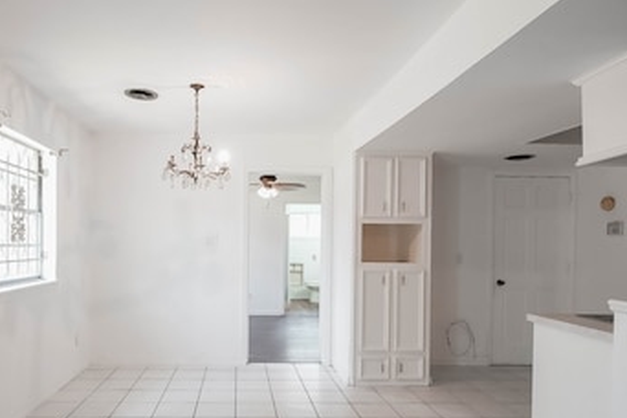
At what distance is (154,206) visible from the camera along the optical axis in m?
5.06

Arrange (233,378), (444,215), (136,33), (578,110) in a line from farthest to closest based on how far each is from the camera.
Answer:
(444,215) → (233,378) → (578,110) → (136,33)

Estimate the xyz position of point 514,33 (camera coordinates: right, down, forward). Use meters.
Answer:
(0.75, -0.66, 2.05)

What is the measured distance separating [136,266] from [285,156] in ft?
6.59

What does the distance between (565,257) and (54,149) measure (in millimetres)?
5355

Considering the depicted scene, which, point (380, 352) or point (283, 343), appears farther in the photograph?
point (283, 343)

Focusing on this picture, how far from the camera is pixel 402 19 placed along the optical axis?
2.58 meters

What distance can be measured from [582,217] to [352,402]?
334cm

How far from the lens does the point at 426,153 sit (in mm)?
4838

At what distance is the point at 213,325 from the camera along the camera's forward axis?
5.06 meters

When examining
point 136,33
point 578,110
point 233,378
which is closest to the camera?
point 136,33

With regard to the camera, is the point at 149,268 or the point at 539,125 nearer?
the point at 539,125

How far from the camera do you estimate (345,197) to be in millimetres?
4921

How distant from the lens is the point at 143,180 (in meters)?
5.06

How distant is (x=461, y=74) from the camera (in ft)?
8.23

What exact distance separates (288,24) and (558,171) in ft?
13.9

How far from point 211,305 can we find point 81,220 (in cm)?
162

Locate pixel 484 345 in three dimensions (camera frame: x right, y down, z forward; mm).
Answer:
(1862, 1550, 5619)

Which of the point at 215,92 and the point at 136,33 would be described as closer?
the point at 136,33

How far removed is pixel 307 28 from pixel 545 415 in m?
2.49

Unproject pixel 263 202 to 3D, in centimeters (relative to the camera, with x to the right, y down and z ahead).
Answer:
(-106, -10, 948)

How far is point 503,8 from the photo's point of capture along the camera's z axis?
6.95 feet

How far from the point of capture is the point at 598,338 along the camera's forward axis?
2.46m
